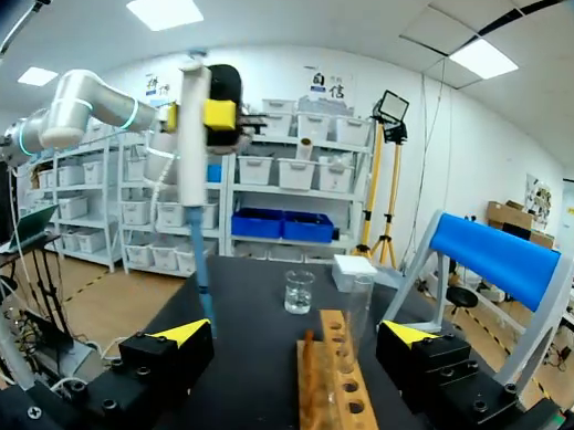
Would the part of the blue-topped stand located at (497, 251) survive a crop that discards the right half of the image?
no

Is a rightward sweep from the image centre the one that risks meeting the blue-topped stand located at (497, 251)?
yes

